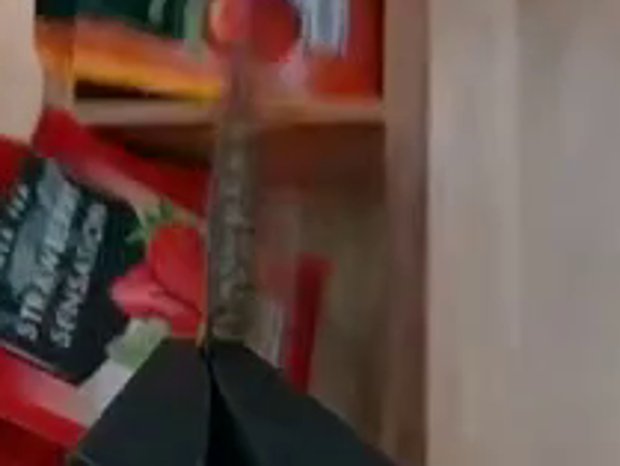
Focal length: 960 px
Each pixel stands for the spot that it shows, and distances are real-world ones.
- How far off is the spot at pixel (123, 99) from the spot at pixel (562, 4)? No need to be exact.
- 11cm
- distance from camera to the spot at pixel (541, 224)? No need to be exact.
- 23cm
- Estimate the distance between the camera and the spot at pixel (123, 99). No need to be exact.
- 19cm
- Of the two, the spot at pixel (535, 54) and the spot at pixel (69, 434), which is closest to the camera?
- The spot at pixel (69, 434)
